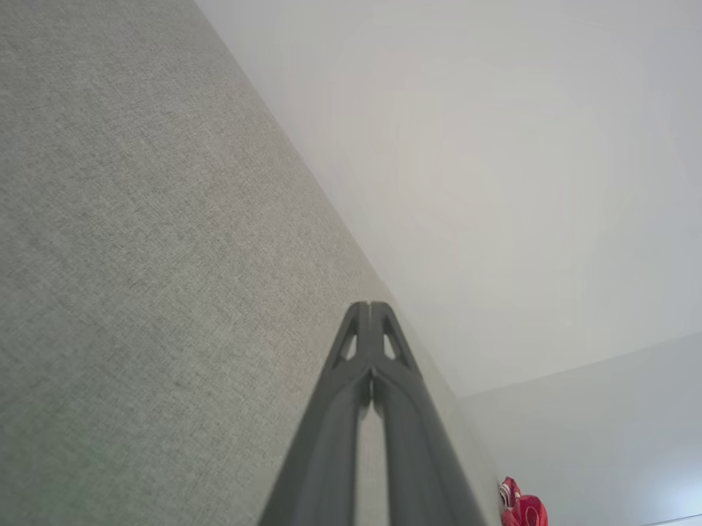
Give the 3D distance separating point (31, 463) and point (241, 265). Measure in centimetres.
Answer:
They're about 13.0 cm apart.
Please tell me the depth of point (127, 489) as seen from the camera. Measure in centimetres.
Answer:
13.9 cm, roughly.
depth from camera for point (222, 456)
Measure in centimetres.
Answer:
About 17.3 cm from the camera.
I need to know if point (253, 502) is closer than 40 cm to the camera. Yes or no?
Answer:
Yes
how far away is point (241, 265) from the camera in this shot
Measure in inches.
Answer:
The depth is 8.9 in.
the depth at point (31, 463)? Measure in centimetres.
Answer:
Roughly 12.0 cm from the viewpoint.
